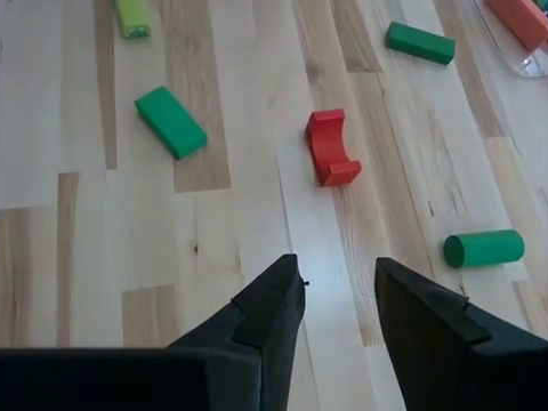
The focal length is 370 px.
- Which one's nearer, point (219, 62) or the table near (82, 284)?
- the table near (82, 284)
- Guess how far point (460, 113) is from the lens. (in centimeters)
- around 37.6 centimeters
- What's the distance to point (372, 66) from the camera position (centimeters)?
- around 38.1 centimeters
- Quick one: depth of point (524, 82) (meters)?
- around 0.403 meters
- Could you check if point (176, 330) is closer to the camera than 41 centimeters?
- yes
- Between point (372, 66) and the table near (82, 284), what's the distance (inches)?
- around 13.1 inches
